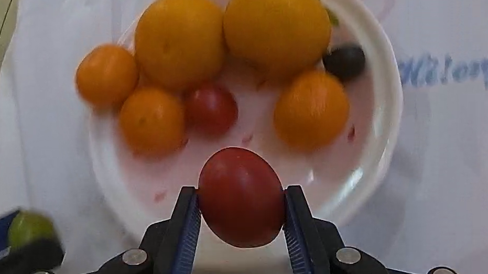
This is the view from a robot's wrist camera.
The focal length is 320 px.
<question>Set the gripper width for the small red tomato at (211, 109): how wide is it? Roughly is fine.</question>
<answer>0.03 m</answer>
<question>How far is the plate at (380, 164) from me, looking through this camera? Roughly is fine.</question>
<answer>0.15 m</answer>
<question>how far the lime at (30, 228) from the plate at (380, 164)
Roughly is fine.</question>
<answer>0.18 m</answer>
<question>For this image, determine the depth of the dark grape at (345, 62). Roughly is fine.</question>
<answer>0.17 m</answer>
